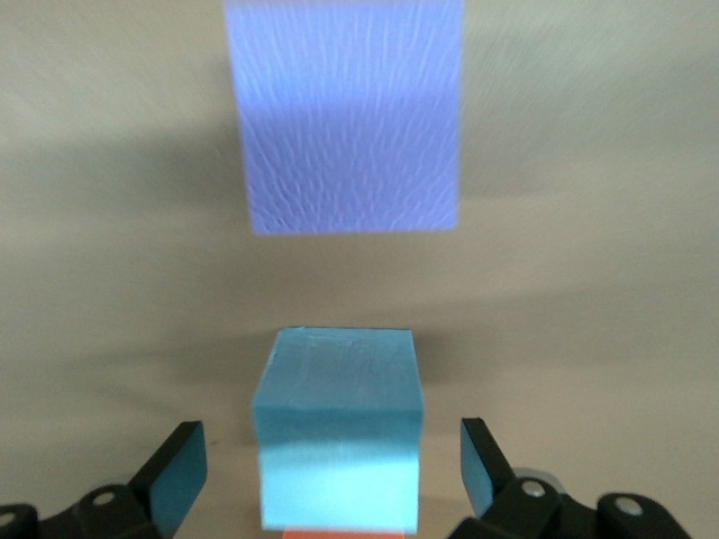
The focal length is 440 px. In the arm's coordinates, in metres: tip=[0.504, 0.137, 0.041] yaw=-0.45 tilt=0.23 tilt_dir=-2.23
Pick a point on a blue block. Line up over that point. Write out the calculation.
Blue block: at (338, 438)
Where the gripper would land: (333, 429)
Gap right in the picture ≈ 0.003 m
Gap up in the picture ≈ 0.009 m (measured in the arm's xy plane; from this camera angle, the point appears below the landing spot)
Picture right, in the arm's axes = (cos(yaw), sin(yaw)) = (cos(-0.45), sin(-0.45)) = (0.900, -0.435)
Picture up, in the arm's axes = (-sin(yaw), cos(yaw)) = (0.435, 0.900)
Move = gap right × picture right + gap up × picture up = 0.003 × (0.900, -0.435) + 0.009 × (0.435, 0.900) = (0.007, 0.007) m
Target = tip + move = (0.504, 0.137) + (0.007, 0.007) = (0.511, 0.144) m
Length of the move = √(0.007² + 0.007²) = 0.010 m
Lined up already (within 0.02 m)? 0.010 < 0.02, so yes
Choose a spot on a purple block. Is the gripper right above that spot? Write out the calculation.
Purple block: at (345, 112)
Where the gripper would land: (333, 429)
Gap right in the picture ≈ 0.008 m
Gap up in the picture ≈ 0.112 m
Picture right, in the arm's axes = (cos(yaw), sin(yaw)) = (cos(-0.45), sin(-0.45)) = (0.900, -0.435)
Picture up, in the arm's axes = (-sin(yaw), cos(yaw)) = (0.435, 0.900)
Move = gap right × picture right + gap up × picture up = 0.008 × (0.900, -0.435) + 0.112 × (0.435, 0.900) = (0.056, 0.097) m
Target = tip + move = (0.504, 0.137) + (0.056, 0.097) = (0.560, 0.234) m
Length of the move = √(0.056² + 0.097²) = 0.112 m
Lined up (within 0.02 m)? 0.112 ≥ 0.02, so no
